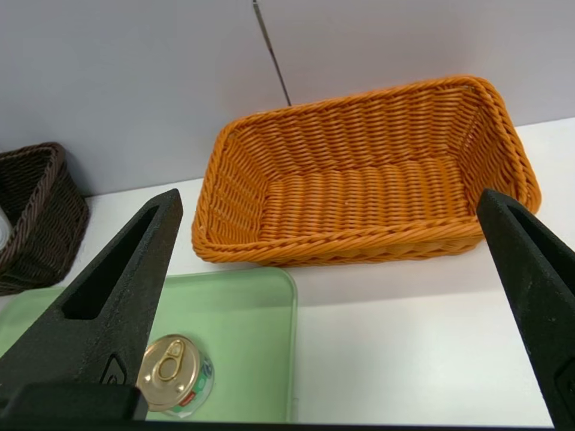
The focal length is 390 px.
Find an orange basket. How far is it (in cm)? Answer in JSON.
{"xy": [348, 177], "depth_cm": 46.7}
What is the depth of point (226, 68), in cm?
41.9
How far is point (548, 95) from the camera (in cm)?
42.8
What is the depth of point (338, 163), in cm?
47.3
